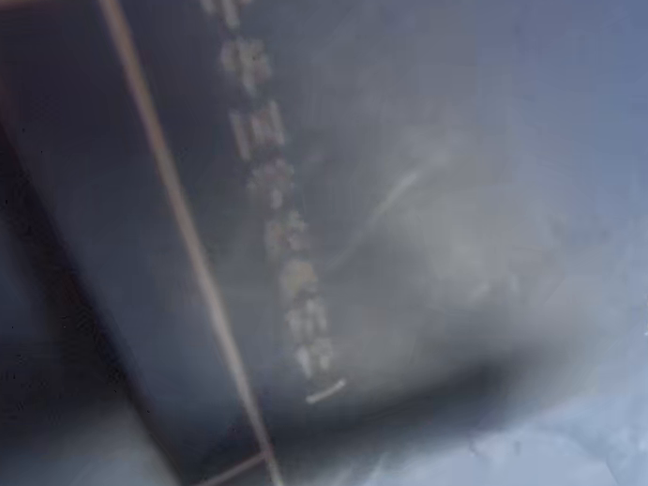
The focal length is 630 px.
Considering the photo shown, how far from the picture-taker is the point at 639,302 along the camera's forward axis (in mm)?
100

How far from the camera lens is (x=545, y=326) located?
0.092m

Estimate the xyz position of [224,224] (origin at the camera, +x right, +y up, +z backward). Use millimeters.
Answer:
(-9, 2, -65)

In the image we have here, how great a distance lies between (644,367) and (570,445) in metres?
0.020

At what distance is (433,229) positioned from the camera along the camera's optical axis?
0.075m

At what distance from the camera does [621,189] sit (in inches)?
3.40

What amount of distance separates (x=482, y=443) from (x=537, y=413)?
0.037 ft

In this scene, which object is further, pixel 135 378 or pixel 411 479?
pixel 411 479

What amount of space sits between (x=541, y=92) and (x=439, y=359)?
1.41 inches

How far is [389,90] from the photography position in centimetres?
6.6

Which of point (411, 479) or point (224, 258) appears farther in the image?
point (411, 479)

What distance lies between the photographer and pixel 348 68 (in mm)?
63

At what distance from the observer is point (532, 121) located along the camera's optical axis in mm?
74

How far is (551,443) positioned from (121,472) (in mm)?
69

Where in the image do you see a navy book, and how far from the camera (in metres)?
(459, 144), 0.072 metres

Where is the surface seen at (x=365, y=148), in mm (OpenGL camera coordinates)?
(5, 9, -67)

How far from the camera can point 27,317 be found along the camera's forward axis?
0.070 meters
